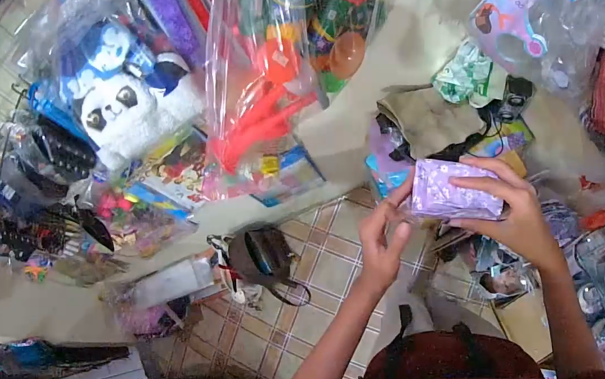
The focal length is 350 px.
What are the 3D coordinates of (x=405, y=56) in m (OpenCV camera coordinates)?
(0.243, -0.332, 0.784)

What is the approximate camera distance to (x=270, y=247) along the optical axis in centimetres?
145.0

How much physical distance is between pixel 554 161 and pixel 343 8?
71.2 centimetres

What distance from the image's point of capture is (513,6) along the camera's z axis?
0.378 m

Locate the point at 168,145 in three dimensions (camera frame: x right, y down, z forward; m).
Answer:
(-0.307, -0.095, 0.732)

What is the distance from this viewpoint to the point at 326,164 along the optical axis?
1305 millimetres

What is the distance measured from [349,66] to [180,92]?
10.59 inches

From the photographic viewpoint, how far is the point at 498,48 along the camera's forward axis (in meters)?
0.456

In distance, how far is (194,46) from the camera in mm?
442

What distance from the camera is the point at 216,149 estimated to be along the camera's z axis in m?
0.516

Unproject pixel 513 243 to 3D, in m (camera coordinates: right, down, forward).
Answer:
(0.222, 0.060, 0.316)

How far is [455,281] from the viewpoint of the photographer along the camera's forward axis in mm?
1279

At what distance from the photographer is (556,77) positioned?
39.9 centimetres

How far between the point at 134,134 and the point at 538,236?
54.9 cm

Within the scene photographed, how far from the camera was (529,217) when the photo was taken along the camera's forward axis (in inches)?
11.75

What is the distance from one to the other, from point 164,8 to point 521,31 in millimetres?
511
